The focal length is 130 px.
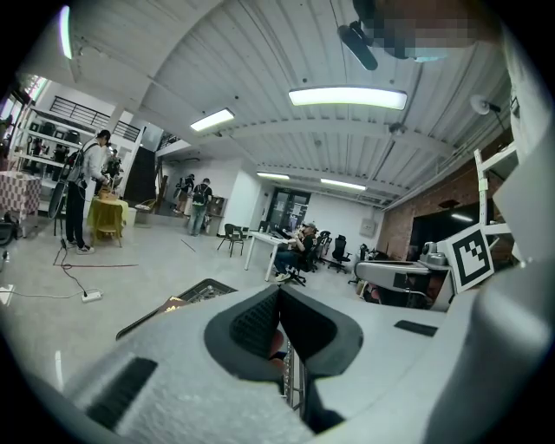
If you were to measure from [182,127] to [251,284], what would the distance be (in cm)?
439.7

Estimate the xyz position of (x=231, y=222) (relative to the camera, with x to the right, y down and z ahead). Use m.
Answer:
(-1.576, 0.032, 4.411)

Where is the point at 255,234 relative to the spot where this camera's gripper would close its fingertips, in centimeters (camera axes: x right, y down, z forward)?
(-42.7, 19.6, 235.8)

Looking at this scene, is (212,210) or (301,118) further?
(212,210)

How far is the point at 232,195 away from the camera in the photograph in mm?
4186

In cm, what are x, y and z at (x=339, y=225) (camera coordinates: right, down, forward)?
(223.5, 15.8, 445.3)

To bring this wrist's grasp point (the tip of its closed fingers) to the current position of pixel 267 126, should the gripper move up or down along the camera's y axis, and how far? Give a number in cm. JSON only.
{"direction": "up", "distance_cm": 194.2}

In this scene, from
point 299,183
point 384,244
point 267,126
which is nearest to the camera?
point 267,126

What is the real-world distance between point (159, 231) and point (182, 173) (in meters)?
3.839

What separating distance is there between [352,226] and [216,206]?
4.828m

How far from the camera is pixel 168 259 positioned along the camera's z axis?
179.3cm

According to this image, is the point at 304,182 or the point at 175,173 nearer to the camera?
the point at 304,182

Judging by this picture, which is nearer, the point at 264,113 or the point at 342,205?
the point at 264,113

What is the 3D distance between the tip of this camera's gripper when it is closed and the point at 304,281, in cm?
282.1

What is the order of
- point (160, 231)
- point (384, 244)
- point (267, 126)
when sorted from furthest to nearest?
point (384, 244) > point (160, 231) > point (267, 126)

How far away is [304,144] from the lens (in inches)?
105.96

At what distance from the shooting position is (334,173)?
361.1 cm

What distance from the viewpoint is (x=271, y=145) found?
309.6cm

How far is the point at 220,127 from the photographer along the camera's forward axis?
8.629ft

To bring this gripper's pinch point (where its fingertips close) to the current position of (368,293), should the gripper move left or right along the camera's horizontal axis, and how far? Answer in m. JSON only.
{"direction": "right", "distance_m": 1.387}

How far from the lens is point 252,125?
2410mm

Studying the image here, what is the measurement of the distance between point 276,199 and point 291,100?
4002 mm

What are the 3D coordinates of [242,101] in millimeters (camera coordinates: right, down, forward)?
(-604, -2073, 1758)

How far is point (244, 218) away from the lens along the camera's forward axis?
191.14 inches

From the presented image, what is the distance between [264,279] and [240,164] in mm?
3683

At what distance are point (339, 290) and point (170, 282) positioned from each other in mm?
3097

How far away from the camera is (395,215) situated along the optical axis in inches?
121.56
